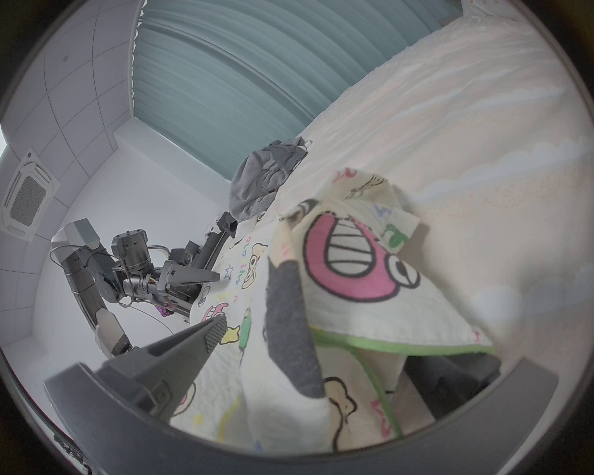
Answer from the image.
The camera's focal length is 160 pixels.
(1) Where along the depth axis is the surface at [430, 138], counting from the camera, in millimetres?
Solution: The camera is 101 millimetres from the surface at [430, 138].
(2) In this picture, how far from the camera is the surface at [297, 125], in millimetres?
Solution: About 1319 millimetres from the camera.
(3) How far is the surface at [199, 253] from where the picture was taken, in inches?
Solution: Maybe 79.7 inches.
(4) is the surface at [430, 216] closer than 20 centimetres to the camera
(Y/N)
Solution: Y
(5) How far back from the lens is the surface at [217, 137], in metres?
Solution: Maybe 1.648 metres.
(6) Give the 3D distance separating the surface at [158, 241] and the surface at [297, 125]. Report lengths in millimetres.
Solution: About 2348 millimetres, straight-line.
